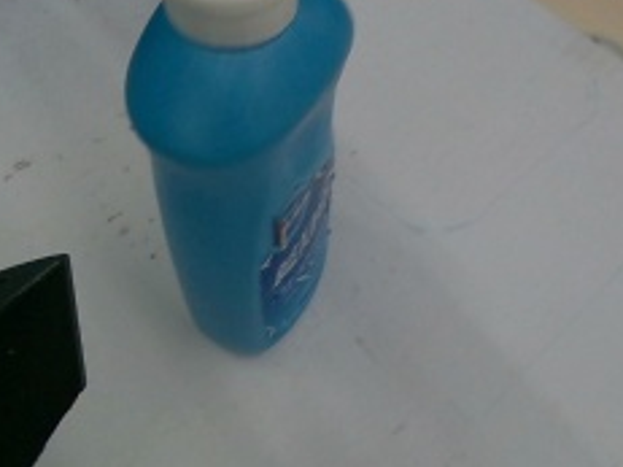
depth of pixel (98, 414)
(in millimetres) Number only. 263
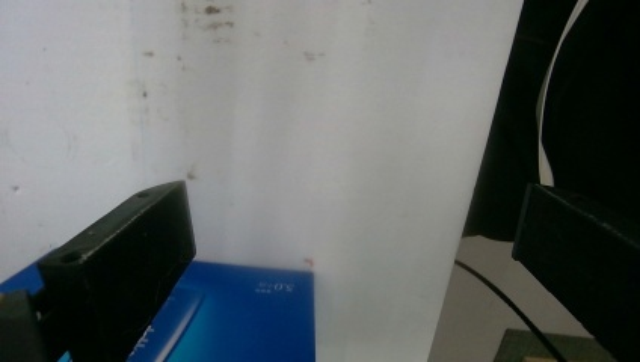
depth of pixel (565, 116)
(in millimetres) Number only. 336
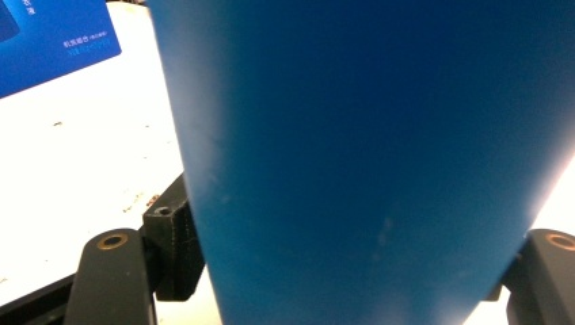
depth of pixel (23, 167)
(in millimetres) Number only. 207
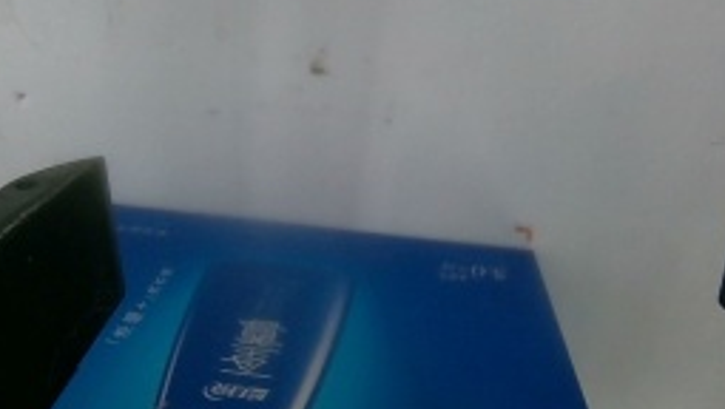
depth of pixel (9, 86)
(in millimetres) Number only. 308
